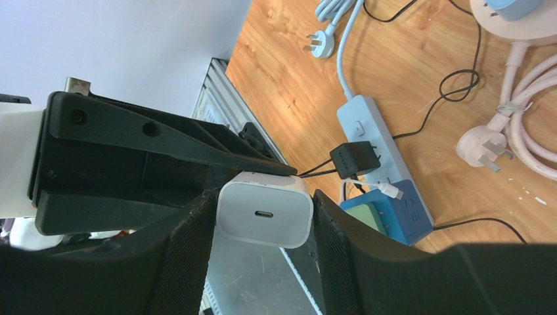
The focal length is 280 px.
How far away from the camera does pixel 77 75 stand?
0.539 metres

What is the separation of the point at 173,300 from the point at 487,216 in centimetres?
30.4

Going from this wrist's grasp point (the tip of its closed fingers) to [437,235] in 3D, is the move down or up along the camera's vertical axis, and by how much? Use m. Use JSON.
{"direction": "down", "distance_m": 0.068}

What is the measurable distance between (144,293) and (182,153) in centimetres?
9.1

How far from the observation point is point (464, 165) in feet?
0.940

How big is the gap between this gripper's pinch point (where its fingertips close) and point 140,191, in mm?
77

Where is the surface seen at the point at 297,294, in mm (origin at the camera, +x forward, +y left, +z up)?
(489, -37, -242)

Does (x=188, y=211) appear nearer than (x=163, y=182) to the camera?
Yes

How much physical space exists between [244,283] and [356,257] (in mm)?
612

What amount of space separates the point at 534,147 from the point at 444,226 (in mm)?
111

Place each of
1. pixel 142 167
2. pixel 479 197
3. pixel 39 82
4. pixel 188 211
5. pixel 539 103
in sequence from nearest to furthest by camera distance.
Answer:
pixel 188 211
pixel 142 167
pixel 539 103
pixel 479 197
pixel 39 82

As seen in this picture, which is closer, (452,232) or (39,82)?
(452,232)

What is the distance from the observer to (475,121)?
0.276m

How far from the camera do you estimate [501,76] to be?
0.847ft

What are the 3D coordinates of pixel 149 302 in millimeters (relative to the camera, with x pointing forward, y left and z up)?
(70, 32, -37)

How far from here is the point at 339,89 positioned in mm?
396

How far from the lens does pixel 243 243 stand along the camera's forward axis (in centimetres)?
61.3

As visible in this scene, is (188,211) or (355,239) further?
(188,211)

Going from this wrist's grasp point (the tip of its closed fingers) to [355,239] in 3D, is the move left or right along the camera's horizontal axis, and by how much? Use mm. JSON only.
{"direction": "right", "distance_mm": 28}

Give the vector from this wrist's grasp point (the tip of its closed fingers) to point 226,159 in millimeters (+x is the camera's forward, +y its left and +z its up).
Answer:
(3, 20, 17)

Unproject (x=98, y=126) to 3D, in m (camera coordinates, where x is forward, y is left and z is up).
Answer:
(0.137, 0.087, 0.014)

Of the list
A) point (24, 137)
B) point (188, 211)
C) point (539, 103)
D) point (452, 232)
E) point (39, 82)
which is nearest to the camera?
point (188, 211)

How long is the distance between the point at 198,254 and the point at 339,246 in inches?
2.29

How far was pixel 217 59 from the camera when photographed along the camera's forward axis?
2.176ft

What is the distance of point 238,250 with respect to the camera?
0.631 m

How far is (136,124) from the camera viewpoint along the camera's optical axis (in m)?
0.143

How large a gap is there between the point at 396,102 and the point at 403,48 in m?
0.061
